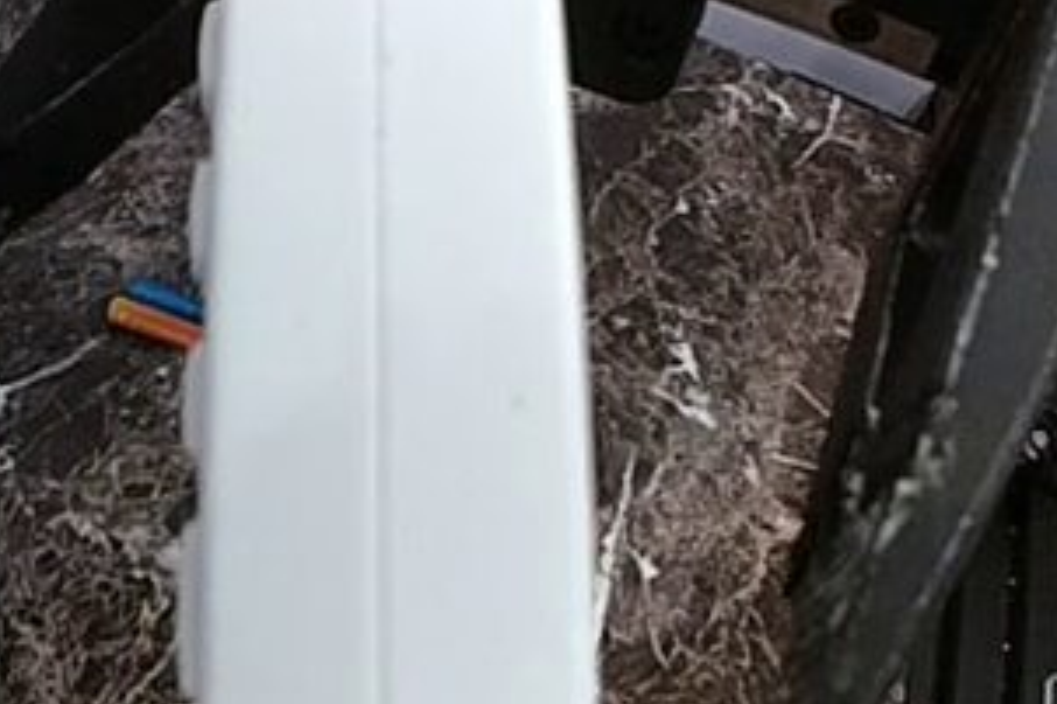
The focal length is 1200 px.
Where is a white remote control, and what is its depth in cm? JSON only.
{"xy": [386, 565], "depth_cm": 5.6}
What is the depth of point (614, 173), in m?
0.523
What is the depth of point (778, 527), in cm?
41.7
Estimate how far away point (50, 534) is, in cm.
37.3
